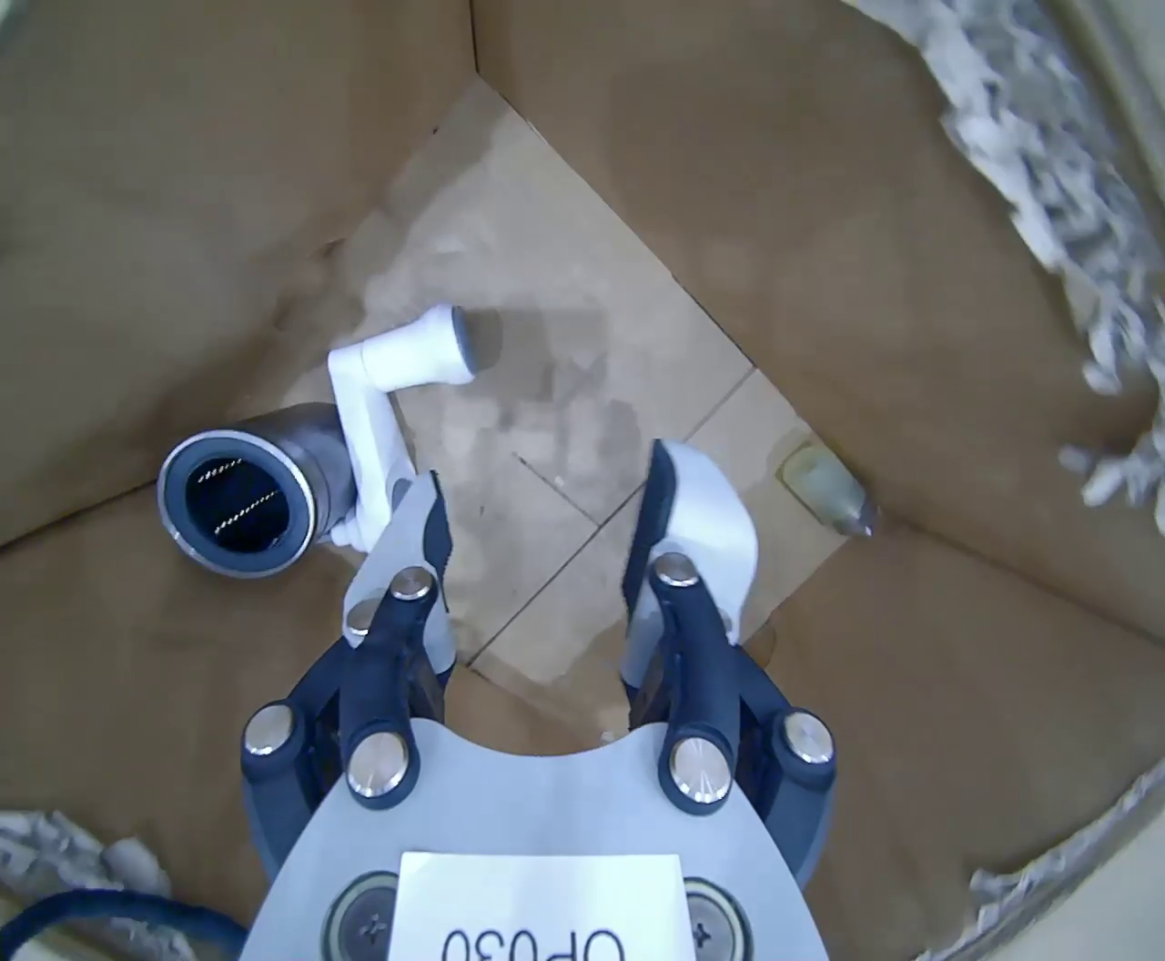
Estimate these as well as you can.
the small translucent capsule - width (centimeters): 2.8
deeper of the small translucent capsule and the brown cardboard box: small translucent capsule
